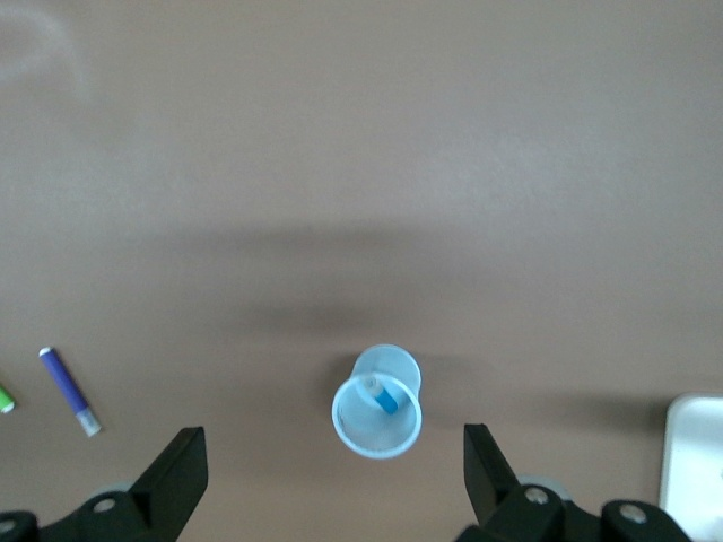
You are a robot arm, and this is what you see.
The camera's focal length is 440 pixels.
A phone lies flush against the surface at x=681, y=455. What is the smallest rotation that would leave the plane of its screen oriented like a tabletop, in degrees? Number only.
3
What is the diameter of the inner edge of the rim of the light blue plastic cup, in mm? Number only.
83
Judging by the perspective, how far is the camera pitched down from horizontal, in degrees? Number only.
77
